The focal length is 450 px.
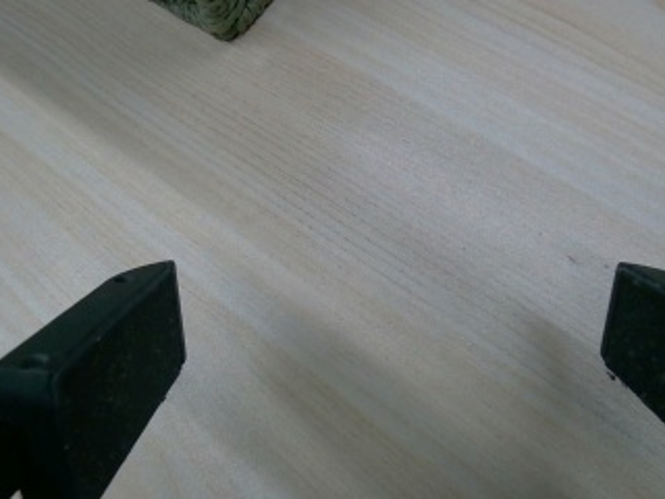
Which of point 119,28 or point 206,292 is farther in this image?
point 119,28

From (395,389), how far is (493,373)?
1.03 inches

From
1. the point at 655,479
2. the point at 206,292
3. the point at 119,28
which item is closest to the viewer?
the point at 655,479

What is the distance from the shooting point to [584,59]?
0.455 feet

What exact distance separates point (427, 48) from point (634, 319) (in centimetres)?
10.8

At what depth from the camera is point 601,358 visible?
11.4 centimetres

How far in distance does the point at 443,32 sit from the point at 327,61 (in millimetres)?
40

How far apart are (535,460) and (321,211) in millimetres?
88

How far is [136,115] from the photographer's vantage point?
15.9 cm

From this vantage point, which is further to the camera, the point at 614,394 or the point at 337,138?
the point at 337,138

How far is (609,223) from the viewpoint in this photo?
123mm

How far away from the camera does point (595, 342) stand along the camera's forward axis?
0.378ft

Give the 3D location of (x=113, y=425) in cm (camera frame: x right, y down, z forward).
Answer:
(-3.2, 2.6, 6.7)

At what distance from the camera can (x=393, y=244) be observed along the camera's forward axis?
0.131 metres

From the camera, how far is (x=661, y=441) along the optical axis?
0.349 feet

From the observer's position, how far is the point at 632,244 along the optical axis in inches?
4.74

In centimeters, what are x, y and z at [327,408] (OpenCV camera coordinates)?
(-0.1, 4.3, 12.1)

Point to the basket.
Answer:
(215, 11)
